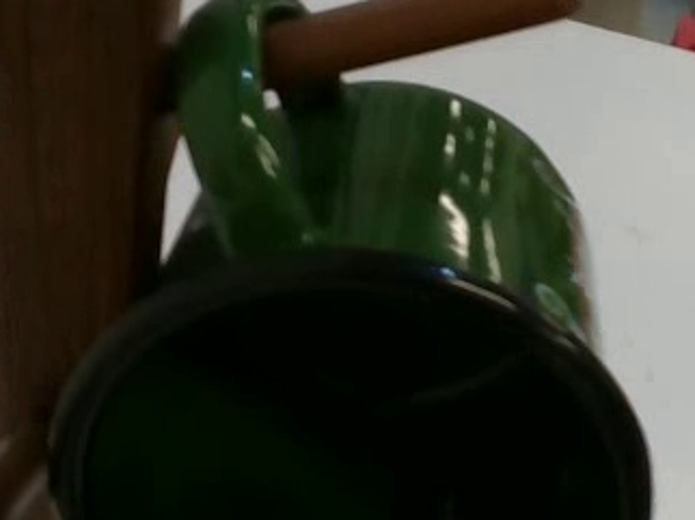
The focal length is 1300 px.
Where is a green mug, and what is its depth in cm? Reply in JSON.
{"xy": [361, 374], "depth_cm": 23.6}
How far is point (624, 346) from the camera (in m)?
0.593
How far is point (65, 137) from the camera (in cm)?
19.3
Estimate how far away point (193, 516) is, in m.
0.224
